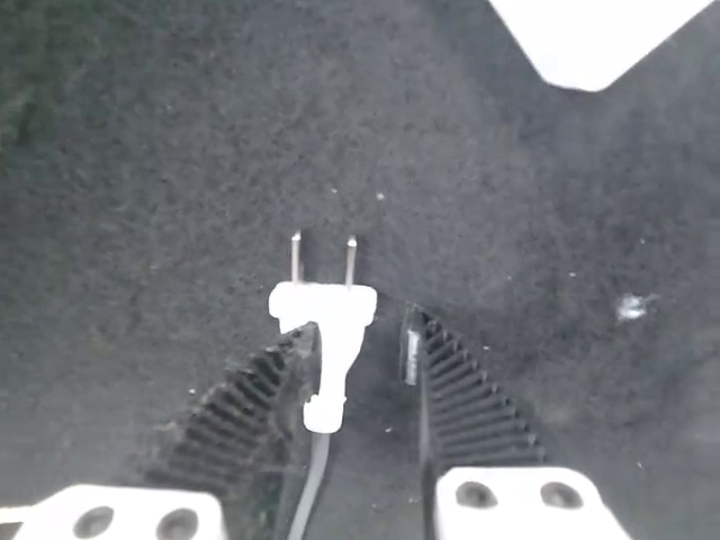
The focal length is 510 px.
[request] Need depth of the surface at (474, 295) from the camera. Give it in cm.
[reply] 12.5 cm
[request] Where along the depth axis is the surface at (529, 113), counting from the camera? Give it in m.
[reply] 0.109 m
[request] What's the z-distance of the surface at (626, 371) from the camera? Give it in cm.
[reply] 13.5 cm
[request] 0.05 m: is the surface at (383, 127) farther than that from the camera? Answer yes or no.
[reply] Yes
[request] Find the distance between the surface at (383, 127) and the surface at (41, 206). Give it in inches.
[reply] 3.0 in
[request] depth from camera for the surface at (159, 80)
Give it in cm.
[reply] 10.4 cm
